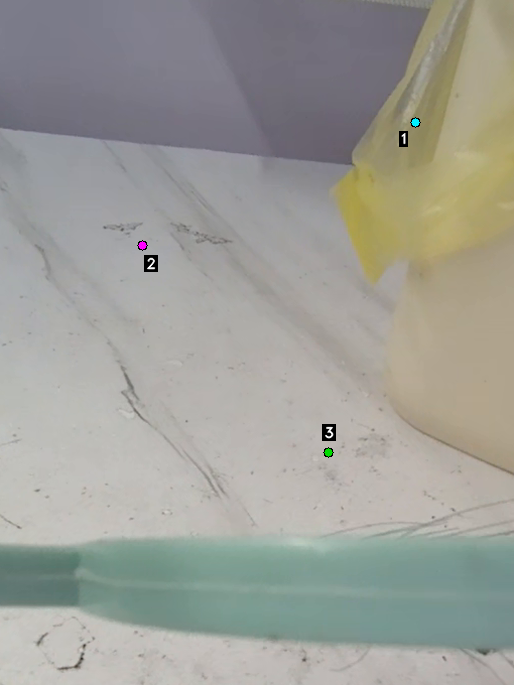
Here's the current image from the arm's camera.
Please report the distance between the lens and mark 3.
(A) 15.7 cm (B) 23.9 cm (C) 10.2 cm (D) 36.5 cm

(D)

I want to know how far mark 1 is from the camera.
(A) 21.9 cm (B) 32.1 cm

(B)

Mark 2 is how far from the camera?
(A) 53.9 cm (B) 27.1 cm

(A)

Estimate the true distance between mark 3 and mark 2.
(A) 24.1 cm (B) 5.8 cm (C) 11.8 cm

(A)

